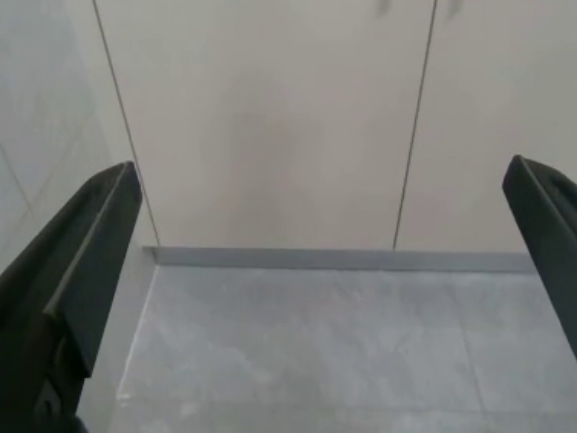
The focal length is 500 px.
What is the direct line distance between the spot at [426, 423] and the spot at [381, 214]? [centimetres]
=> ~30.7 cm
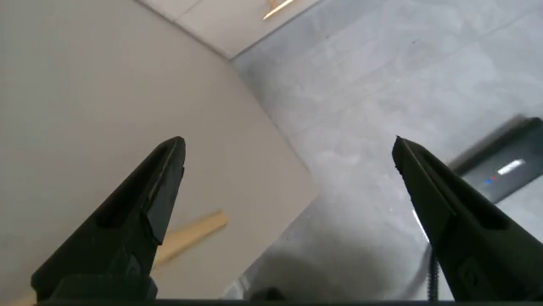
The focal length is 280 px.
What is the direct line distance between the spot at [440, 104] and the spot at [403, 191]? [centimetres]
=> ~21.5 cm
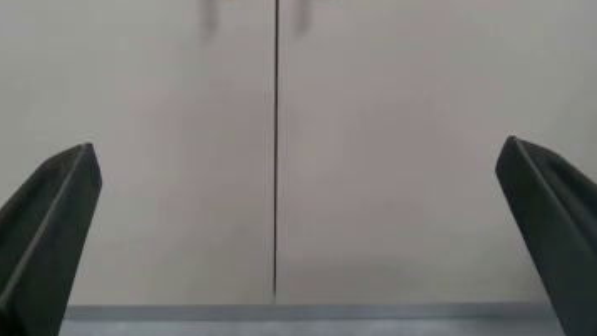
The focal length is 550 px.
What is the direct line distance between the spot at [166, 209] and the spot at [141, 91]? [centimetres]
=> ~15.0 cm
